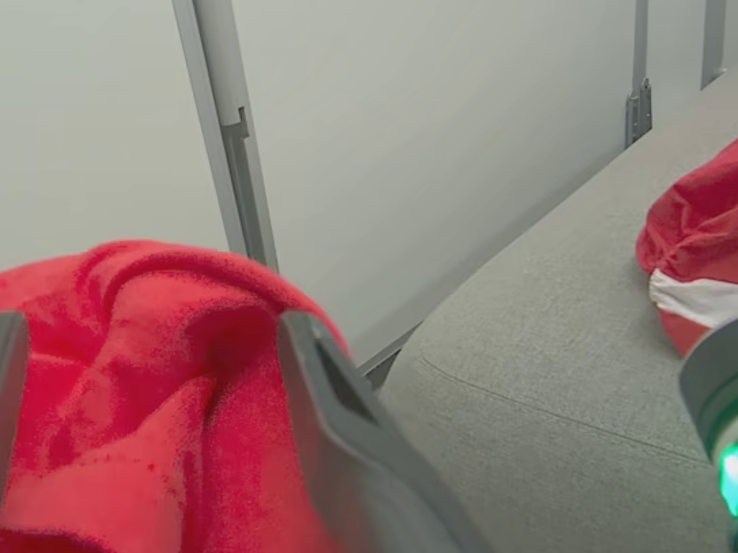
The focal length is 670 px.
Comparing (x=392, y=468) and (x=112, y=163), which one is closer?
(x=392, y=468)

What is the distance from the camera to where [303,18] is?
0.781 meters

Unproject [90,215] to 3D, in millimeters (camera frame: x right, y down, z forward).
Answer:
(-259, -60, 593)

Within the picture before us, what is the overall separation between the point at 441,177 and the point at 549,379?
62.2 centimetres

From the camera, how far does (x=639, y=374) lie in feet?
1.648

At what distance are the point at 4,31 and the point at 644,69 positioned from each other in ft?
5.056

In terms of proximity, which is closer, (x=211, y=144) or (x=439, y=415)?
(x=439, y=415)

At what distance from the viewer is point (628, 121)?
66.71 inches

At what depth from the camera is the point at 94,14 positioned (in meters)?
0.558

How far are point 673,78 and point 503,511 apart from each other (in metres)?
1.456

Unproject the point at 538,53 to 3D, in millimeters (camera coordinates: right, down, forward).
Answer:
(282, -387, 1272)

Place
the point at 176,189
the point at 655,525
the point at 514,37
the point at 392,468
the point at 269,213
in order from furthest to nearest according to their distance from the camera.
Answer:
the point at 514,37
the point at 269,213
the point at 176,189
the point at 655,525
the point at 392,468

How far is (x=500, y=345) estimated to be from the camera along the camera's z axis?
1.841ft

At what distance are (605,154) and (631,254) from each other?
107.0 cm

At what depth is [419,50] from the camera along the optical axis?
98.1 centimetres

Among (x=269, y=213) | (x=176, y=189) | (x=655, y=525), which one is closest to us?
(x=655, y=525)

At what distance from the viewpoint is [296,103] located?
2.633ft

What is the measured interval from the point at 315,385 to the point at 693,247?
45.8 cm

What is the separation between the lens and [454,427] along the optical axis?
544 mm

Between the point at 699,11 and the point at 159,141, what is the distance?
1.373m

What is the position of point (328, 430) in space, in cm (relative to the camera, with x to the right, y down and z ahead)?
(-0.5, 1.8, 8.1)

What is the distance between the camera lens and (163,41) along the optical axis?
62.8 cm

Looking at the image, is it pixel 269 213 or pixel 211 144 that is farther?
pixel 269 213
